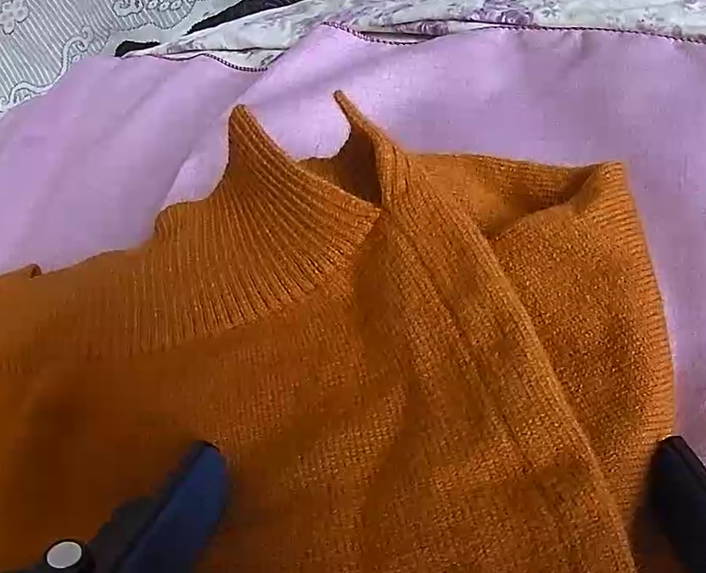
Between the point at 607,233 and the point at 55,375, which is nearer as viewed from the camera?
the point at 607,233

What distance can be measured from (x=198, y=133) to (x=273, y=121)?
0.068 m

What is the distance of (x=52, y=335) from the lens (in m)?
0.159

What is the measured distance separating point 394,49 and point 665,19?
124 mm

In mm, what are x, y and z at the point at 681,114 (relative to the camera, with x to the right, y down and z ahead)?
(111, -61, 147)

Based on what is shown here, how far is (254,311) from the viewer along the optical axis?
0.464 ft

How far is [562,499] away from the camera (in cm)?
7.9

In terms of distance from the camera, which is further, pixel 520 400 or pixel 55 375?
pixel 55 375

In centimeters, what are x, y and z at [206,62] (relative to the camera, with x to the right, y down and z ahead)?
(-9.9, -14.3, 30.7)

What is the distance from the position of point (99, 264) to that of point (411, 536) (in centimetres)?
14.3

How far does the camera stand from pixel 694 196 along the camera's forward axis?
0.128 metres

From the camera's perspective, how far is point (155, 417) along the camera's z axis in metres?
0.130

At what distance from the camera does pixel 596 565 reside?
0.070 meters

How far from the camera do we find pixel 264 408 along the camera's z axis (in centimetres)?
12.2

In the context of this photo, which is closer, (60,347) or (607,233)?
(607,233)

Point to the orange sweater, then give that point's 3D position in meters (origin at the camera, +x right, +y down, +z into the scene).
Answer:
(351, 400), at (-0.001, 0.025, 0.115)

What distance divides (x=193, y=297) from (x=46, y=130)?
269 millimetres

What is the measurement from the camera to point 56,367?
5.95 inches
